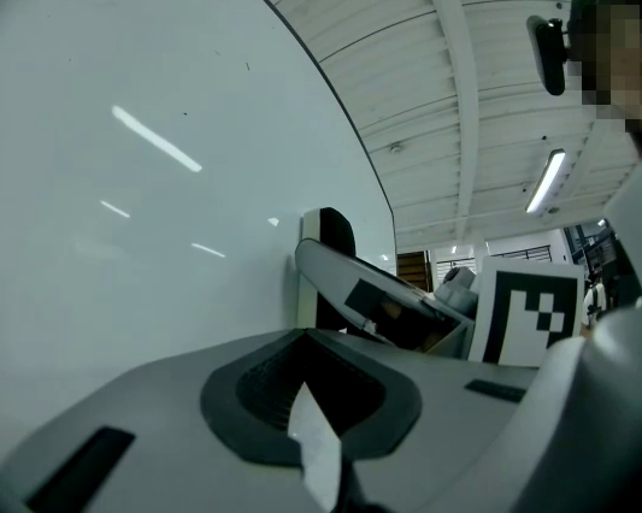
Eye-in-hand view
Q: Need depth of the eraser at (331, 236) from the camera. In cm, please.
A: 16.1 centimeters
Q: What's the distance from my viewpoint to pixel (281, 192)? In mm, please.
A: 150 millimeters
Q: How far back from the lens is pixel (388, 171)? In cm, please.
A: 208.3 centimeters
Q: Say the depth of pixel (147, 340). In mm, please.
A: 58 millimeters
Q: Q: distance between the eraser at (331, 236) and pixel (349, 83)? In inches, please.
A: 65.1 inches
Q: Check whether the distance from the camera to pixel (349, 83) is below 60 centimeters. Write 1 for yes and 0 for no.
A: 0
